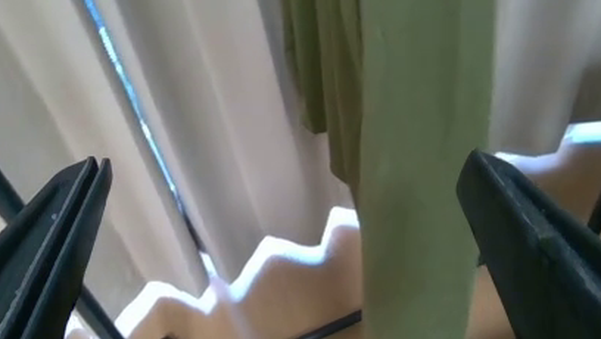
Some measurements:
Question: What is the distance between the camera and the spot at pixel x=280, y=192?
A. 1861 mm B. 190 mm C. 869 mm D. 406 mm
Answer: C. 869 mm

Question: What is the distance between the camera and the spot at pixel x=548, y=171?
A. 1087 mm B. 268 mm C. 540 mm D. 2188 mm
Answer: A. 1087 mm

Question: What is the distance between the camera and the spot at pixel x=317, y=204?
A. 1409 mm B. 904 mm
Answer: B. 904 mm

